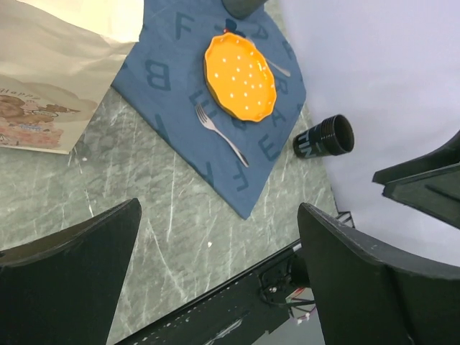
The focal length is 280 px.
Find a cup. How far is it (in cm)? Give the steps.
Location: (331, 138)
Edge pixels: (294, 150), (352, 130)
Apparent size = sqrt((352 - 294)^2 + (150 - 130)^2) = 61 px
Real size: about 13.9 cm
Distance from the camera = focal length * real size / apparent size = 280 * 13.9 / 61 = 63.8 cm
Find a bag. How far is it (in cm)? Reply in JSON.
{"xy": [65, 50], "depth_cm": 16.9}
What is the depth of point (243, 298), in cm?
51.6
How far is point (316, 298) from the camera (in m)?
0.117
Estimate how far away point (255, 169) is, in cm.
59.5
